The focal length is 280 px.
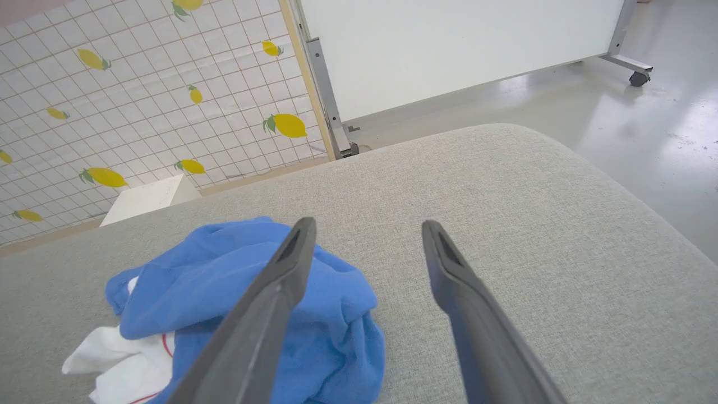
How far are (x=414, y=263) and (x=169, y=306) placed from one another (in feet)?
0.624

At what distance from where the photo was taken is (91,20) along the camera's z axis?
22.85 inches

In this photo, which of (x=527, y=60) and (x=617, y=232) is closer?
(x=617, y=232)

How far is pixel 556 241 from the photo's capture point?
0.245 meters

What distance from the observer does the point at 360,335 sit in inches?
6.14

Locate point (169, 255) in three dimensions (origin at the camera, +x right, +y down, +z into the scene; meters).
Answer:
(-0.203, 0.059, 0.291)

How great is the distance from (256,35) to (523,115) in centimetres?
92.4

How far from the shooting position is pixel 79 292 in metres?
0.292

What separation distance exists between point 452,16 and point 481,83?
0.945 feet

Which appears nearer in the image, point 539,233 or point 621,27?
point 539,233

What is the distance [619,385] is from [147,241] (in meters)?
0.466

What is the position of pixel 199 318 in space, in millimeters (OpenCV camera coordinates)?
(-104, 77, 178)

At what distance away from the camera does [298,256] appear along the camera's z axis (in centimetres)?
8.6

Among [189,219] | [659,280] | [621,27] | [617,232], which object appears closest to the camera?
[659,280]

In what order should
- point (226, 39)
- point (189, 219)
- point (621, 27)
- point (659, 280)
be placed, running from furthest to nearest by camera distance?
point (621, 27), point (226, 39), point (189, 219), point (659, 280)

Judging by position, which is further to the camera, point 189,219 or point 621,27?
point 621,27

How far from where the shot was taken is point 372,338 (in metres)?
0.165

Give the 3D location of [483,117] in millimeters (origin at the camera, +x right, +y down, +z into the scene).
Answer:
(471, -313, 1040)

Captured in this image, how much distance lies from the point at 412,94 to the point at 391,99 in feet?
0.270

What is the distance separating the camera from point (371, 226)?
284mm

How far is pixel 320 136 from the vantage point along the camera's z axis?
883 millimetres

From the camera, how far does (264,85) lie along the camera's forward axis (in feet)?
2.460

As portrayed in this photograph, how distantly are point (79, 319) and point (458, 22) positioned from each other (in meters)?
1.152
